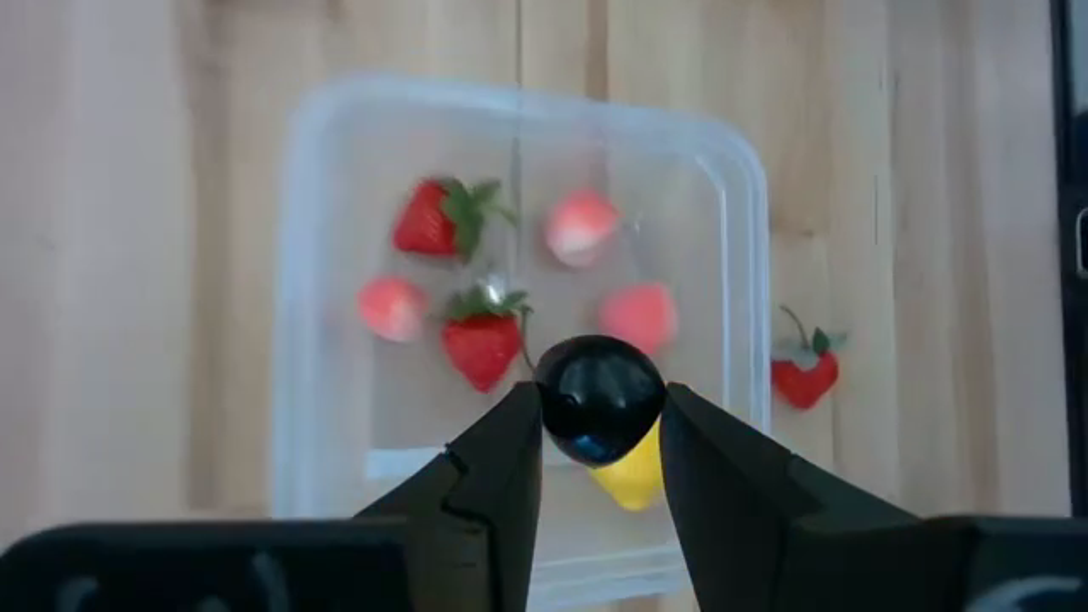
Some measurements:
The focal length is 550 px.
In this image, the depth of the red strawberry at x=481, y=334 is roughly 21.4 cm.
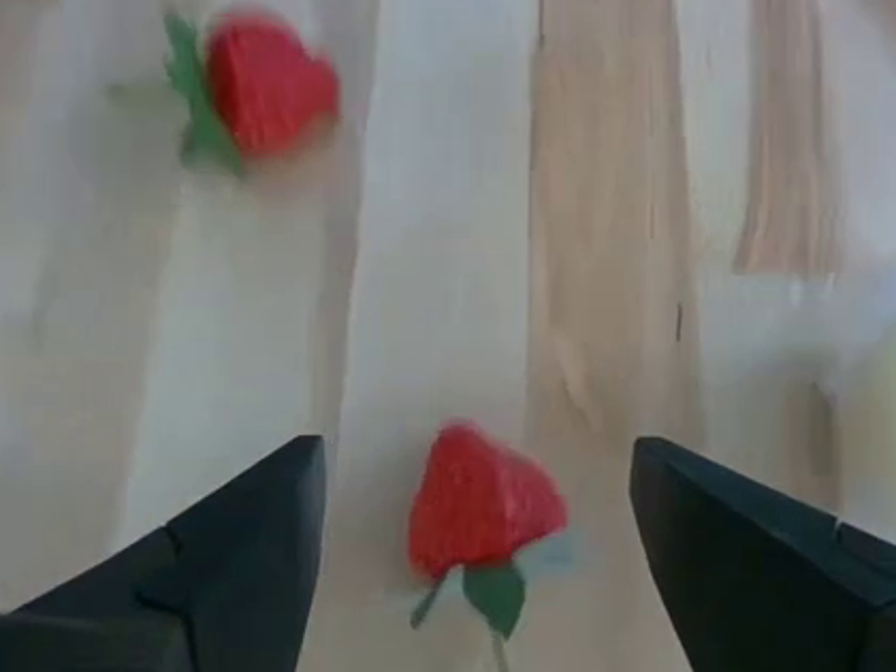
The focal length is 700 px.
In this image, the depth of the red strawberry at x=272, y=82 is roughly 18.0 cm.
